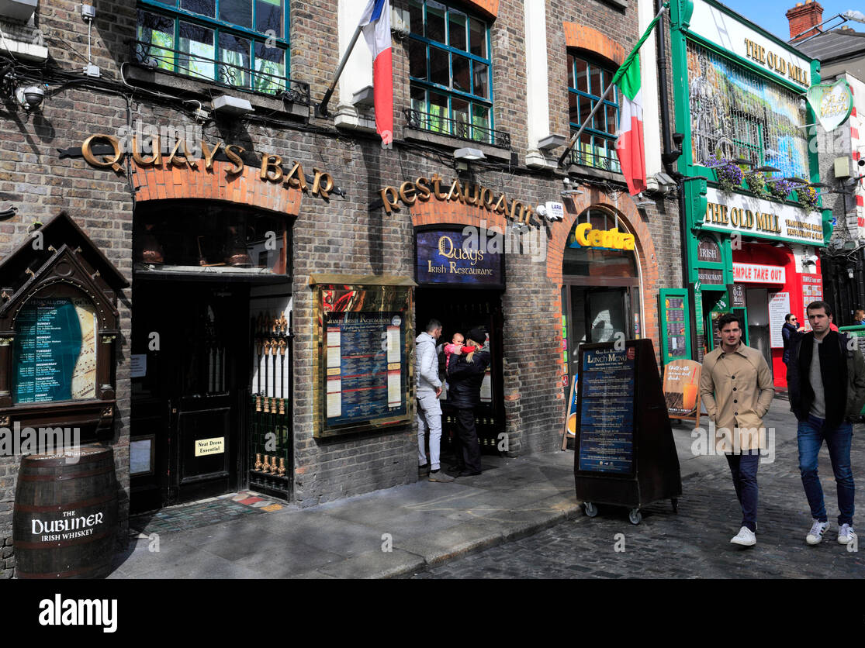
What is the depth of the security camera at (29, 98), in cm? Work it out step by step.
Edge pixels: (15, 97), (44, 97)
Physical span ≈ 23.9 cm
Span in the image = 44 - 15 = 29 px
Focal length ≈ 670 px
Distance from the camera = focal length * physical span / span in the image = 670 * 23.9 / 29 = 552.2 cm
